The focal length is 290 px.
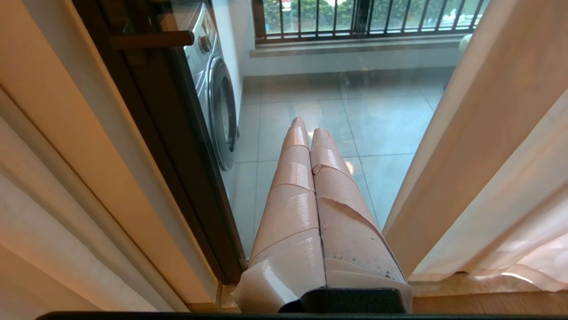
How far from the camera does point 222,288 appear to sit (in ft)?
3.739

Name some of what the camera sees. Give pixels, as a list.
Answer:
- barred railing window [355,18]
